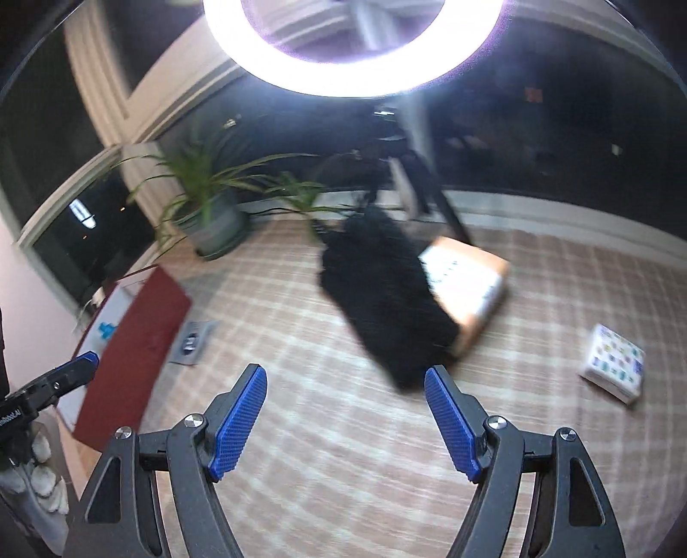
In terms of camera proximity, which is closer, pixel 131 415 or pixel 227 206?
pixel 131 415

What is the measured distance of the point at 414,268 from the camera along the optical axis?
21.1 centimetres

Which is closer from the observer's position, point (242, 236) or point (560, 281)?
point (560, 281)

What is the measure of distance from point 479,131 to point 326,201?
298mm

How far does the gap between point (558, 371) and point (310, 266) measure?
342 mm

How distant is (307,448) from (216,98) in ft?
1.952

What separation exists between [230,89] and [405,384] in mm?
549

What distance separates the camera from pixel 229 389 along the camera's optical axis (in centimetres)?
28.0

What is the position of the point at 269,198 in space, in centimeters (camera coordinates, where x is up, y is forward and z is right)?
(22.4, 54.8, -16.7)

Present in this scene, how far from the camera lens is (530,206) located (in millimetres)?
312

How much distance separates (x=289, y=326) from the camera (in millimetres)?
319

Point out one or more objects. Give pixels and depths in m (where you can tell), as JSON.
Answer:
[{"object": "orange-edged package", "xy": [472, 279], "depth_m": 0.231}, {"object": "small patterned packet", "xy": [614, 365]}]

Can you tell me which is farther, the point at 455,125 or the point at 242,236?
the point at 242,236

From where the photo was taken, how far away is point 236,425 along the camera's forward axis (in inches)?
3.09

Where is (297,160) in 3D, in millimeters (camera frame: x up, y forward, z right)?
(224, 387, -77)

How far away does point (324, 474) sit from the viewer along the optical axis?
0.632 ft

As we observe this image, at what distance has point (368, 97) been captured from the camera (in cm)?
18.3

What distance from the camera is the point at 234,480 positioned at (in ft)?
0.663
